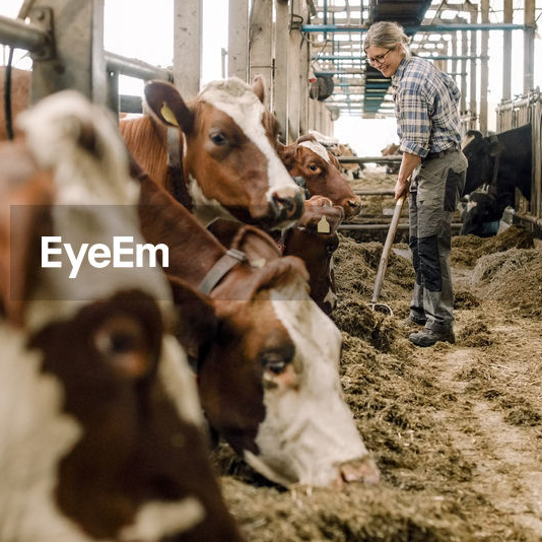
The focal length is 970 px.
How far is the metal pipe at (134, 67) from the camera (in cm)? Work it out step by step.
Endpoints: (104, 59), (172, 78)
Actual size ~ 28.7 cm
Size in the image = sqrt((172 - 104)**2 + (78 - 59)**2) = 71 px
Depth = focal length * actual size / size in the image = 970 * 28.7 / 71 = 392.1 cm
